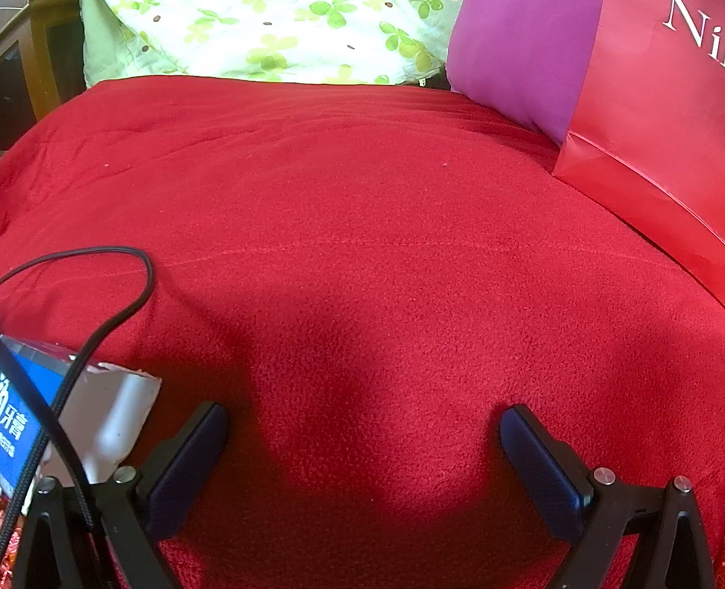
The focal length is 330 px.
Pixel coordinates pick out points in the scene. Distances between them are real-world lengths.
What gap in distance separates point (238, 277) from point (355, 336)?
6.4 centimetres

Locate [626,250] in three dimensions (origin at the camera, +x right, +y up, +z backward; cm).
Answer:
(17.0, 3.0, -16.0)

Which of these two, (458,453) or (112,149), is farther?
(112,149)

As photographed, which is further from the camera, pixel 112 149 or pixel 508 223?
pixel 112 149

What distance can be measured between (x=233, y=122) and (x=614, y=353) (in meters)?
0.378

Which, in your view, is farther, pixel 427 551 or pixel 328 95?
pixel 328 95

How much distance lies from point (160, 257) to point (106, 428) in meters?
0.107

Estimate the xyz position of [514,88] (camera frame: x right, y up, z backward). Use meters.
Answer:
(0.177, 0.242, -0.299)

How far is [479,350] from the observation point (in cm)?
11.9

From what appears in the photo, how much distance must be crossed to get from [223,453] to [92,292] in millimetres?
134

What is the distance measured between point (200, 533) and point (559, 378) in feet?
0.460

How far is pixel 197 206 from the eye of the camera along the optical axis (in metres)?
0.191

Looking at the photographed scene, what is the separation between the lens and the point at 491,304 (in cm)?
13.4

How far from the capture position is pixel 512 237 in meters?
0.162

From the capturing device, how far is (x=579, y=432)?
3.73 inches

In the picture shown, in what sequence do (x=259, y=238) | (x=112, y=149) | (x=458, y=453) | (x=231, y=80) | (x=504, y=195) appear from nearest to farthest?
(x=458, y=453) < (x=259, y=238) < (x=504, y=195) < (x=112, y=149) < (x=231, y=80)

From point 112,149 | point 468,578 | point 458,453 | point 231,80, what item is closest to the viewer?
point 468,578

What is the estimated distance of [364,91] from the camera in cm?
41.2

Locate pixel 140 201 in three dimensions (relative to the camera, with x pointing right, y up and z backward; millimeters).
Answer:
(-173, 75, -207)

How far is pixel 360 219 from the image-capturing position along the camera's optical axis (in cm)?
17.1

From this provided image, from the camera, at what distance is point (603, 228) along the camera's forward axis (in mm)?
172

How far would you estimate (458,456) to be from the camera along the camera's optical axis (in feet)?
0.308

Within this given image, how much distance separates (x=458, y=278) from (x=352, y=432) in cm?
8.2
